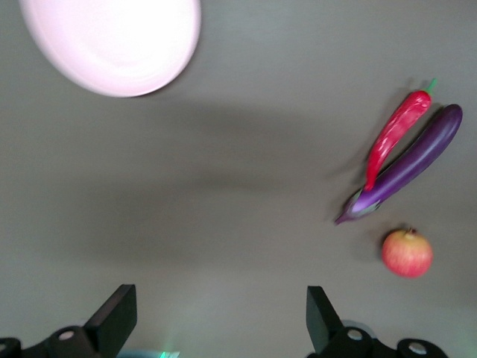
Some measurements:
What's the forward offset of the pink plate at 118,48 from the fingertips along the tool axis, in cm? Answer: 22.4
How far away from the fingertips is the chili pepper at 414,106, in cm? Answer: 39.4
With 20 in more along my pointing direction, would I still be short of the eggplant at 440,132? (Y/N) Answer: N
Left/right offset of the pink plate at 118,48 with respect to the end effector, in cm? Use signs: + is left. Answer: +14.8
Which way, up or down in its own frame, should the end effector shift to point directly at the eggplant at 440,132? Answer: up
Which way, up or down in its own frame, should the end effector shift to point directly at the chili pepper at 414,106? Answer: up
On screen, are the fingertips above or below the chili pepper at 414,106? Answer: below
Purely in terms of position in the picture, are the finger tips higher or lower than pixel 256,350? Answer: higher
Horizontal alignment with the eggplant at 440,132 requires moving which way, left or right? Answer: right
